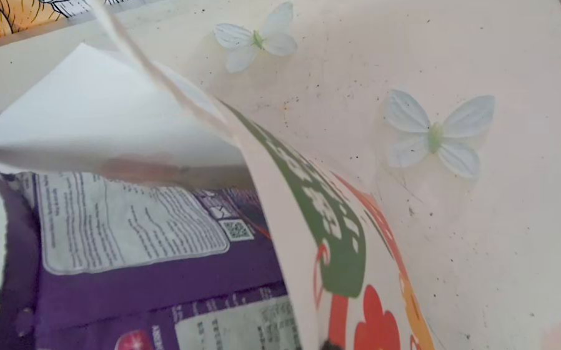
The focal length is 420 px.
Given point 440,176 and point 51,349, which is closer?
point 51,349

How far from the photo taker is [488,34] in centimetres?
43.2

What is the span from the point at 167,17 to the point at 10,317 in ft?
1.690

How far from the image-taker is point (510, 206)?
35.9cm

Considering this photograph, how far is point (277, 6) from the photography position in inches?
20.88

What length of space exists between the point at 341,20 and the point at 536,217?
29.5 centimetres

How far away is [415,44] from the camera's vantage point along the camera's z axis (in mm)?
453

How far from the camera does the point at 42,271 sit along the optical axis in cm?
13.9

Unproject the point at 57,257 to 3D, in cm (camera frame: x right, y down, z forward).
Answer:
(-6.9, 2.3, 14.3)

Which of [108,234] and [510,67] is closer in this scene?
[108,234]

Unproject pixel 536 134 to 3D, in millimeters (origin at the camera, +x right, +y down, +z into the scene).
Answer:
(244, -36, 377)

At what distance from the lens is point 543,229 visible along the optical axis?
1.130ft

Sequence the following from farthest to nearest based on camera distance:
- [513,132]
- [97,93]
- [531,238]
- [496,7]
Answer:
[496,7], [513,132], [531,238], [97,93]

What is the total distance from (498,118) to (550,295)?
0.155 metres

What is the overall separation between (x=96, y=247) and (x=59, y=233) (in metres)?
0.013

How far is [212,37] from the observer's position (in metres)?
0.537

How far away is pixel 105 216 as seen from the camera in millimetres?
157

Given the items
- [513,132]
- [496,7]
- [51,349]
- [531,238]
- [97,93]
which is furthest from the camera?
[496,7]

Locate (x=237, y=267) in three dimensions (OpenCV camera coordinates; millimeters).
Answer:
(-16, 32, 169)

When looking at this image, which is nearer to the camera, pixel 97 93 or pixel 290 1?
pixel 97 93

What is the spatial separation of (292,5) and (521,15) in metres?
0.274

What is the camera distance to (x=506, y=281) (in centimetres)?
33.8

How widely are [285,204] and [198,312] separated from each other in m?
0.066
